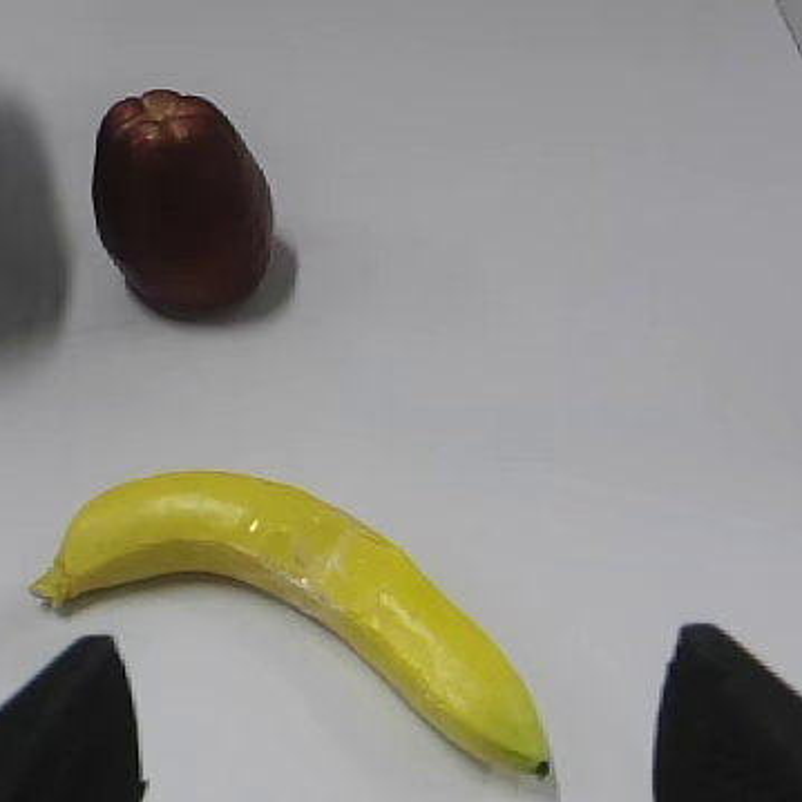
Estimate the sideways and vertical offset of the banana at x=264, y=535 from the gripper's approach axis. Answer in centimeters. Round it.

left: 4 cm and down: 9 cm

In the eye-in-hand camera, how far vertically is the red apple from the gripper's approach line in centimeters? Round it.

up: 1 cm

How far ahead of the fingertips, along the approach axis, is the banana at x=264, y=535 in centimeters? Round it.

22 cm

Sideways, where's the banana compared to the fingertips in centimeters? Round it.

left: 4 cm

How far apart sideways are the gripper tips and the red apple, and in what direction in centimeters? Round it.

left: 8 cm

